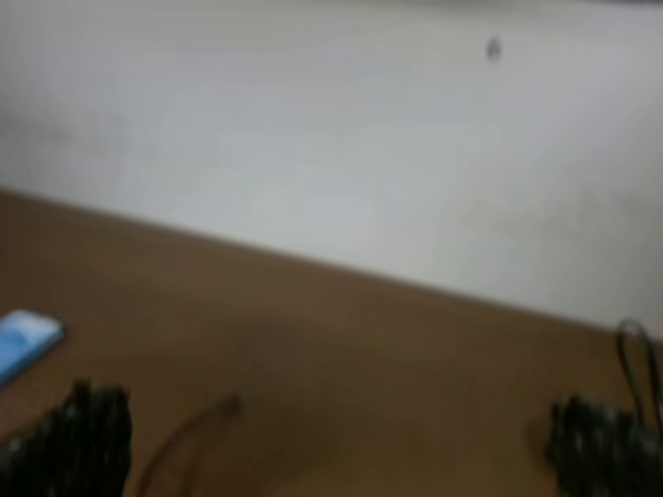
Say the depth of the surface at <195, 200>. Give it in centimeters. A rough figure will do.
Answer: 73
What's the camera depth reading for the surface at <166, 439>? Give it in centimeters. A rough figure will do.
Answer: 42
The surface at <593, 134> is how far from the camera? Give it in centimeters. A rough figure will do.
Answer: 51
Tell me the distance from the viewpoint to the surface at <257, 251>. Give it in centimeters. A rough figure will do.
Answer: 72
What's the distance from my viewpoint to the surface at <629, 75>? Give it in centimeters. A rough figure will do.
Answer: 47
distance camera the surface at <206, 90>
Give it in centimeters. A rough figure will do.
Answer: 63
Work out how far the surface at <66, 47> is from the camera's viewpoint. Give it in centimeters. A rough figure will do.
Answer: 67
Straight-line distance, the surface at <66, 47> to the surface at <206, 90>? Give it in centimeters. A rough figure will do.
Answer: 23
